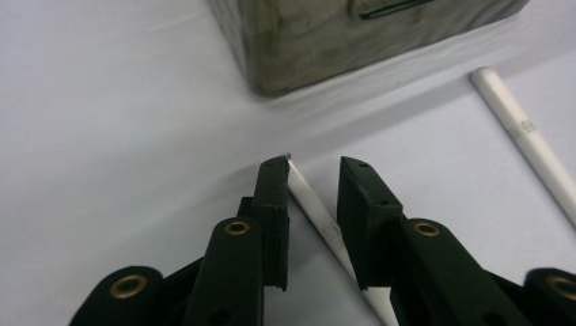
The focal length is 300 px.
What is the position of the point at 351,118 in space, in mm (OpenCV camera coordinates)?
(28, -20, 130)

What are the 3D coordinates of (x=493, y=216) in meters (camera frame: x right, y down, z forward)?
(0.082, 0.021, 0.116)

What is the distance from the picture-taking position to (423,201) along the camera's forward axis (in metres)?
0.118

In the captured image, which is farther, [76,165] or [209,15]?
[209,15]

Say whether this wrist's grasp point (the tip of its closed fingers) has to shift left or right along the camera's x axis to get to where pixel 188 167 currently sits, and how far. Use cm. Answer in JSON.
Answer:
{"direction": "left", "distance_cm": 5.0}

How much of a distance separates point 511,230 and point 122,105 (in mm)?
170

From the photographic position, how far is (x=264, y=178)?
8.5 centimetres

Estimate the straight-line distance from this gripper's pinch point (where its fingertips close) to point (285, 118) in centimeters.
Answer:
3.3

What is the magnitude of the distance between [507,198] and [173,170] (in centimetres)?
13.6

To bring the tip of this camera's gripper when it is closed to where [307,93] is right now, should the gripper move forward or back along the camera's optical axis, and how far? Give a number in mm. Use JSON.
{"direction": "forward", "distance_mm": 21}

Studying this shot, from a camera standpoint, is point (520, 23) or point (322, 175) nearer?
point (322, 175)

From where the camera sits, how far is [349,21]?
0.337 ft

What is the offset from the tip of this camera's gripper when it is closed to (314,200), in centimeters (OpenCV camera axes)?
(0.1, 0.7, 0.3)

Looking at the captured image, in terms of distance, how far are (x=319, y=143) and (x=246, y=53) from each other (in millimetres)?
46

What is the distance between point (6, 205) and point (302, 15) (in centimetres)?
13.2

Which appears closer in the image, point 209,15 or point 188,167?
point 188,167

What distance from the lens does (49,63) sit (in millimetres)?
137

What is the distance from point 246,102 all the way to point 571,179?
0.141 m

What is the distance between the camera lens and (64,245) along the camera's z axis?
0.109 m

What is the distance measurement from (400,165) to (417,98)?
0.035 meters

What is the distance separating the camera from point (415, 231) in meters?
0.067

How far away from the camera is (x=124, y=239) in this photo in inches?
4.34

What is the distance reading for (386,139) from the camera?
0.417 feet

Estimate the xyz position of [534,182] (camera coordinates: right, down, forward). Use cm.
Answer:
(10.2, 0.8, 12.2)

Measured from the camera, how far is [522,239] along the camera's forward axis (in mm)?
113
